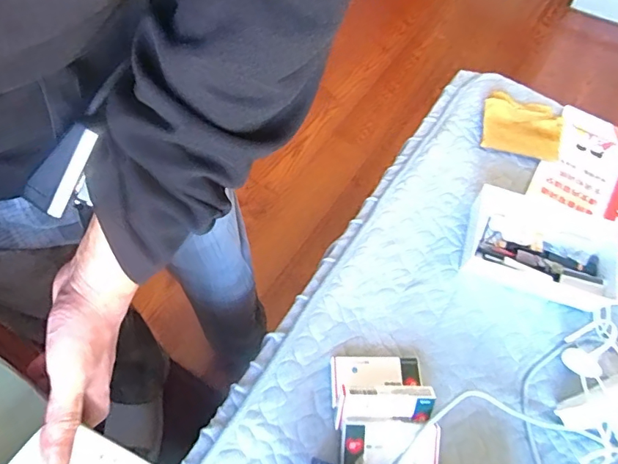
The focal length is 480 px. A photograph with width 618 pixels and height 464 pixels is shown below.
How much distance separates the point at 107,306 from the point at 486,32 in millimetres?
1789

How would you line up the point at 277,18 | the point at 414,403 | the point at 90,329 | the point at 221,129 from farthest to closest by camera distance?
the point at 414,403, the point at 90,329, the point at 221,129, the point at 277,18

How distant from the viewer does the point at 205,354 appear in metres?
1.142

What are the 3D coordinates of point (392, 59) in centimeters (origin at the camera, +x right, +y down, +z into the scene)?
(30.9, -63.9, 177.6)

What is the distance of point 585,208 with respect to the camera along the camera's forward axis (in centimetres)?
83.8

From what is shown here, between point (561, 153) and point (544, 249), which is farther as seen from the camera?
point (561, 153)

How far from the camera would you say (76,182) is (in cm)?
30.8

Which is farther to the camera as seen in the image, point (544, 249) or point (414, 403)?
point (544, 249)

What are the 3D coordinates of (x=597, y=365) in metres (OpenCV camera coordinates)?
(0.410, 0.190, 0.687)

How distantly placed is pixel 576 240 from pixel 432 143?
29.1 centimetres

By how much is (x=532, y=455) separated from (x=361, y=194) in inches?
35.83

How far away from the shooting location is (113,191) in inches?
12.15

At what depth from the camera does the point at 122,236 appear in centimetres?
31.4

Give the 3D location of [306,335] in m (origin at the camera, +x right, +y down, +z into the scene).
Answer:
(-0.004, 0.148, 0.690)

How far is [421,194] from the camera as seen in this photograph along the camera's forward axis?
2.774ft

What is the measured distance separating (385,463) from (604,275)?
1.476 ft

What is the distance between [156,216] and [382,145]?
4.202 feet

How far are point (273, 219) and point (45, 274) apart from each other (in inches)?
32.82

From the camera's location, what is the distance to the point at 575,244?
0.783 m

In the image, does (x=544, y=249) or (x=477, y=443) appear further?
(x=544, y=249)

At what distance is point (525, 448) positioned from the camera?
2.154ft

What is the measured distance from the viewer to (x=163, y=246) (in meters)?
0.334

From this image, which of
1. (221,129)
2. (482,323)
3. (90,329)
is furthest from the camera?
(482,323)
